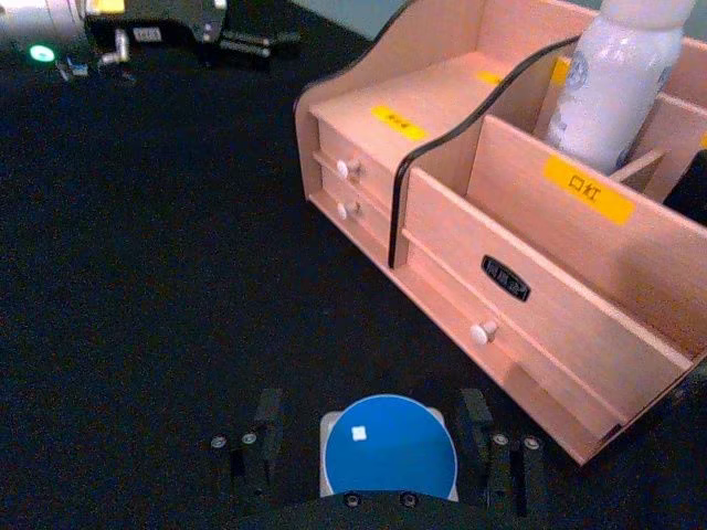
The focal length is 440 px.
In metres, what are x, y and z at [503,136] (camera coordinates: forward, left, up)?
(0.255, -0.090, 0.076)

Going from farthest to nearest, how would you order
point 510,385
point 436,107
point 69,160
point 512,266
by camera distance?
point 69,160, point 436,107, point 510,385, point 512,266

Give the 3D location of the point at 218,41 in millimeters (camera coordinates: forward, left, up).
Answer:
(311, 95, 162)

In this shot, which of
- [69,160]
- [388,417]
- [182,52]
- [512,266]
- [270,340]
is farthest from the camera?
[182,52]

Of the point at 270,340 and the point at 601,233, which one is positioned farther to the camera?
the point at 270,340

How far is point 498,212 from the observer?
285mm

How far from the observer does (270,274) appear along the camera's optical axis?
1.041ft

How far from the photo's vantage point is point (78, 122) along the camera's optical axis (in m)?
0.464

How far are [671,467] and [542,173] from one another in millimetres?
169

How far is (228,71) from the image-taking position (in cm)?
54.7

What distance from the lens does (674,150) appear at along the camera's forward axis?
9.32 inches

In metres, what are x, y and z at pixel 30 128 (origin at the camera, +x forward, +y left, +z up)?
(0.453, 0.337, 0.144)

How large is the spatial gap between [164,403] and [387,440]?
143mm

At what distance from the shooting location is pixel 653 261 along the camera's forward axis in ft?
0.691

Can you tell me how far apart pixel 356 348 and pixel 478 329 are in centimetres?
7.6

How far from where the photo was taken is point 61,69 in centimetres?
34.7

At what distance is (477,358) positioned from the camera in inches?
10.29

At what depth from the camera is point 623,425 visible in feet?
0.630

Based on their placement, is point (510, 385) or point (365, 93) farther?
point (365, 93)

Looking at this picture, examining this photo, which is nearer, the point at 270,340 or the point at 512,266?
the point at 512,266

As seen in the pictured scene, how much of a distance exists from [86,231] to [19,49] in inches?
5.25

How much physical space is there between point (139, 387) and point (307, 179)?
7.65 inches

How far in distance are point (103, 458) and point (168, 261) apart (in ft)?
0.472
